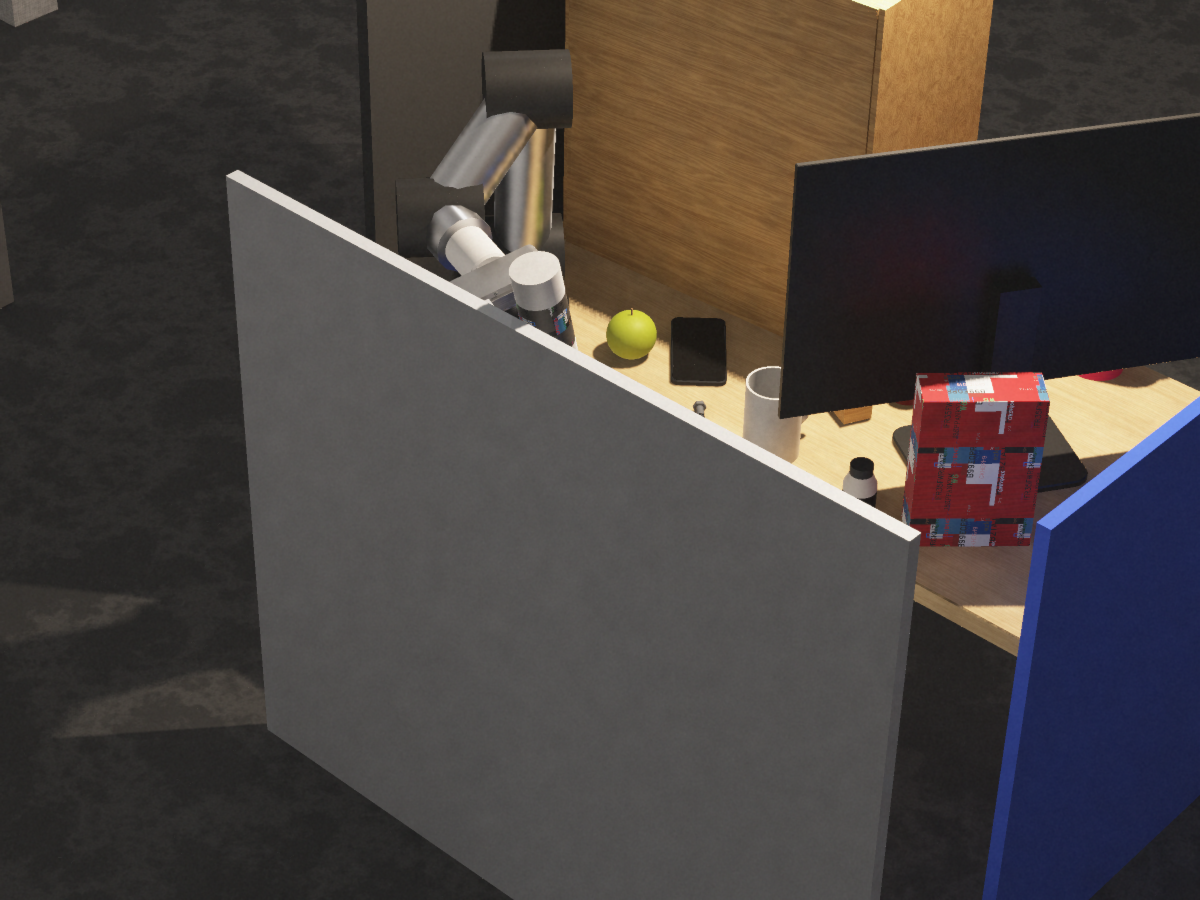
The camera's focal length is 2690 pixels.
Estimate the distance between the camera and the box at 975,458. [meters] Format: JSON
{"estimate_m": 3.26}
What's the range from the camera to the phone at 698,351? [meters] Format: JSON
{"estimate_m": 3.66}
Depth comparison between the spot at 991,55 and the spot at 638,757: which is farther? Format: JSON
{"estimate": "spot at 991,55"}
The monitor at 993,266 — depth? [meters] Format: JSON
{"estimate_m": 3.30}
